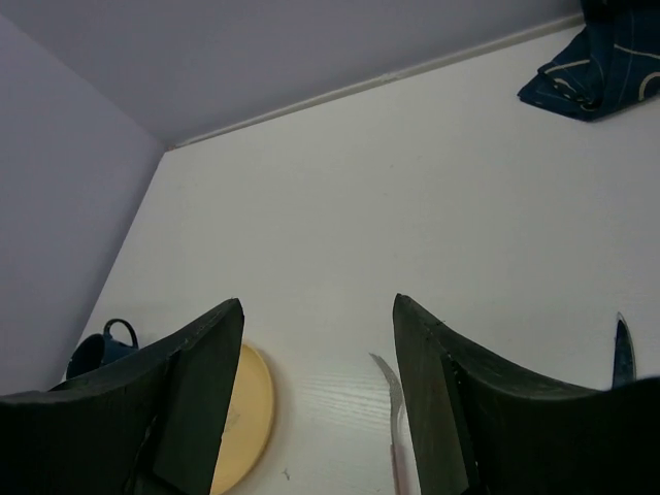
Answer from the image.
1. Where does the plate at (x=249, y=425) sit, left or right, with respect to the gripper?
left
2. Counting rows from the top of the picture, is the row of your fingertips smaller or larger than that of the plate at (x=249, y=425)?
Smaller.
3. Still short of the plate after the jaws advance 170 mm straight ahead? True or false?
False.
